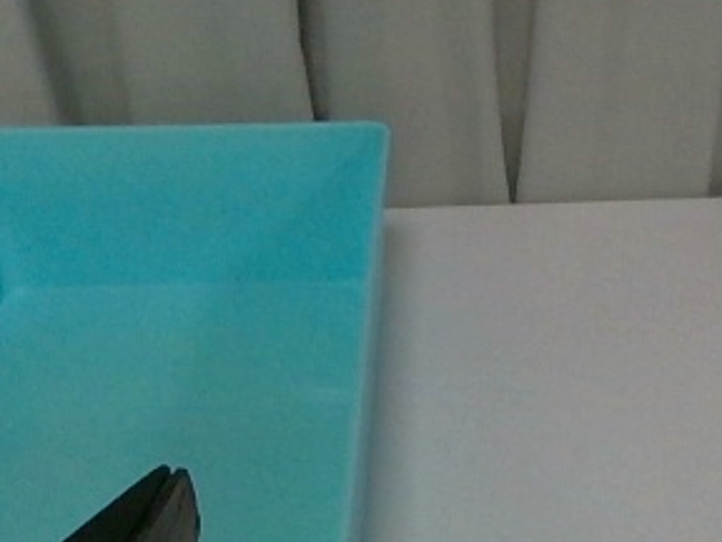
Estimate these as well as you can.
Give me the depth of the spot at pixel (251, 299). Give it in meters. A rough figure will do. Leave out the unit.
0.60
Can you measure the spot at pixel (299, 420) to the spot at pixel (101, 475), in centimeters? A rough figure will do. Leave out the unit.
9
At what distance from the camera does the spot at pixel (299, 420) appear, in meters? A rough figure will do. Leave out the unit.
0.49
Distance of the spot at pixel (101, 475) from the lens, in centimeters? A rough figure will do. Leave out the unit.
48
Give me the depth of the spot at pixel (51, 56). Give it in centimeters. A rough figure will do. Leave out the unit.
62
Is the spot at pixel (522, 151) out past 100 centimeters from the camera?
nope
